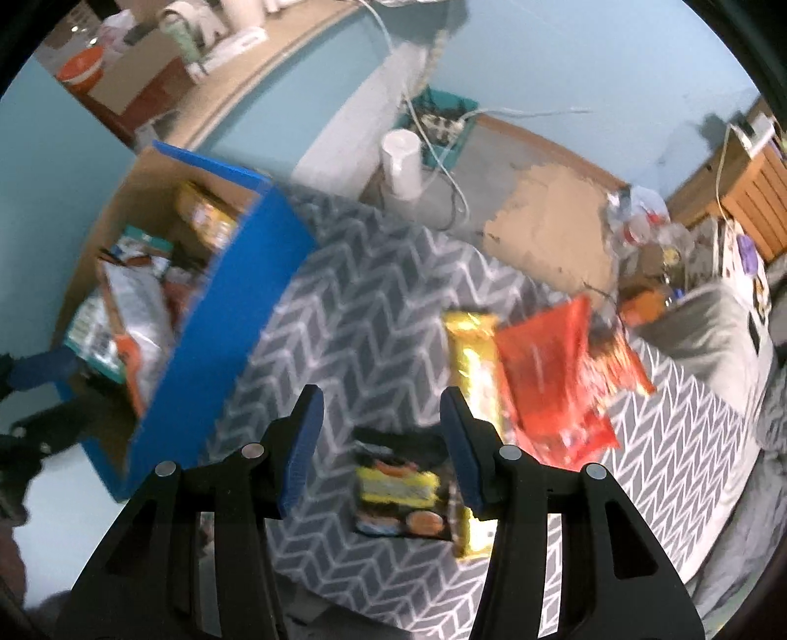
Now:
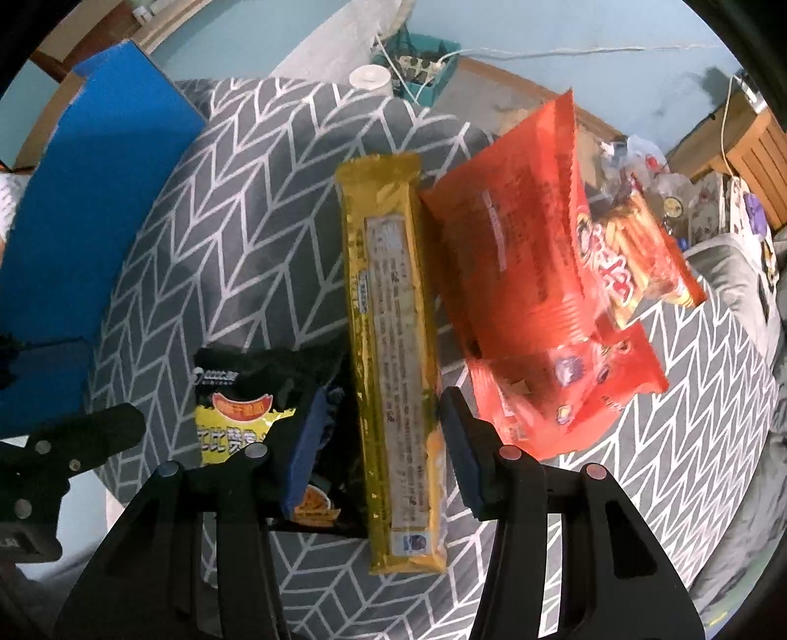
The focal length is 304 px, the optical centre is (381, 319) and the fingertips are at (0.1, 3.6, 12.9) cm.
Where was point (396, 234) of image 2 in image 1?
[486, 371]
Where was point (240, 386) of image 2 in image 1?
[395, 457]
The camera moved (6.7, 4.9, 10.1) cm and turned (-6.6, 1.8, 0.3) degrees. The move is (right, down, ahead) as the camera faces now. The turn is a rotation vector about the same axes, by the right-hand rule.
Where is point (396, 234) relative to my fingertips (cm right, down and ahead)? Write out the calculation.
Same point in image 1: (486, 371)
Lens distortion: too large to triangulate
Depth by eye ≈ 11.8 cm
Right of the camera = (x − centre x) × depth / focal length = (396 − 381) × 11.8 / 304 = 0.6 cm
Down from the camera = (y − centre y) × depth / focal length = (234 − 319) × 11.8 / 304 = -3.3 cm
Offset = (right, down, depth) − fingertips = (0.6, -3.3, 11.8) − (0.1, 3.6, 12.9) = (0.5, -6.9, -1.1) cm
Between the fingers? no
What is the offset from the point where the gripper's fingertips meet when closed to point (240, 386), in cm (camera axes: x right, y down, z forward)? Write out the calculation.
Same point in image 1: (395, 457)
Lens distortion: too large to triangulate
Depth by eye ≈ 12.2 cm
Right of the camera ≈ -6.2 cm
Down from the camera ≈ 3.0 cm
Offset = (right, down, depth) − fingertips = (-6.2, 3.0, 12.2) − (0.1, 3.6, 12.9) = (-6.3, -0.6, -0.7) cm
Between the fingers? no
